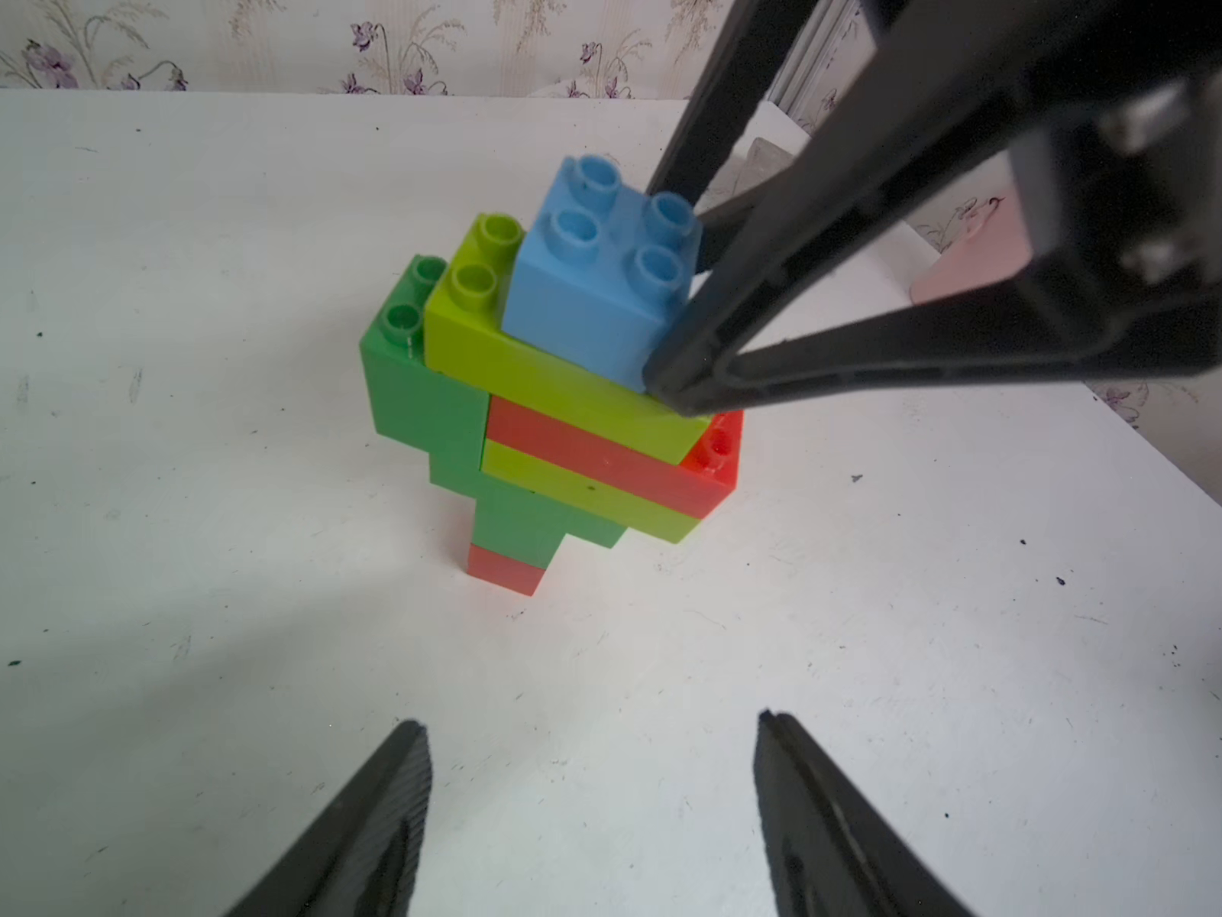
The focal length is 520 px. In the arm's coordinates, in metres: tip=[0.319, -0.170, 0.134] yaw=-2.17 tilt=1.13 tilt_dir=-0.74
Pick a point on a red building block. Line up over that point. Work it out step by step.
Red building block: pixel (557, 427)
Going straight down, the gripper lands at: (507, 803)
Error right in the image ≈ -0.015 m (as if seen from straight overhead; perspective puts the point's pixel right of the landing spot)
Error up in the image ≈ 0.057 m
Image right, in the arm's axes = (cos(yaw), sin(yaw)) = (cos(-2.17), sin(-2.17)) = (-0.564, -0.826)
Image up, in the arm's axes = (-sin(yaw), cos(yaw)) = (0.826, -0.564)
Move = error right · image right + error up · image up = -0.015 · (-0.564, -0.826) + 0.057 · (0.826, -0.564) = (0.056, -0.020) m
Goal = tip + move = (0.319, -0.170) + (0.056, -0.020) = (0.375, -0.190) m
Length of the move = √(0.056² + (-0.020)²) = 0.059 m
Lined up before moving (within 0.02 m)? 0.059 ≥ 0.02, so no
